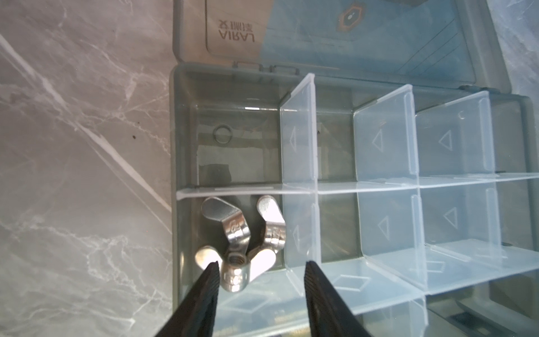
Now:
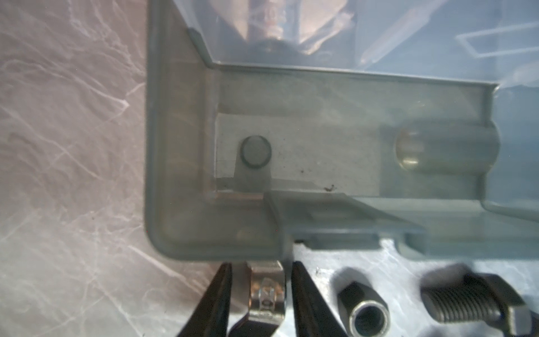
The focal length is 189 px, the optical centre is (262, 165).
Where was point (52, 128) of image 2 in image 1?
out of view
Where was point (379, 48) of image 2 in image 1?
[294, 282]
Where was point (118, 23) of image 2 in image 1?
[126, 265]
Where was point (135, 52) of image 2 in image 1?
[139, 283]
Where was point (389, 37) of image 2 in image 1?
[296, 288]
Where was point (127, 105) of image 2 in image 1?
[134, 322]
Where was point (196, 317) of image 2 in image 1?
on the gripper
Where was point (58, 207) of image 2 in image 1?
out of view
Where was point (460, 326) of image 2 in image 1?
out of view
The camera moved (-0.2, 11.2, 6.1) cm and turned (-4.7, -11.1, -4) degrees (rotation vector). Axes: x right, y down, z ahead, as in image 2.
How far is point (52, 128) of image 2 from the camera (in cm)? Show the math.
Match in image 1: out of view, so can't triangulate
Estimated depth: about 9.2 cm
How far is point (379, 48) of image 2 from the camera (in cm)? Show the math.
Match in image 1: (294, 282)
Lens distortion: small, but non-square pixels can throw off triangulation
Estimated depth: about 7.3 cm
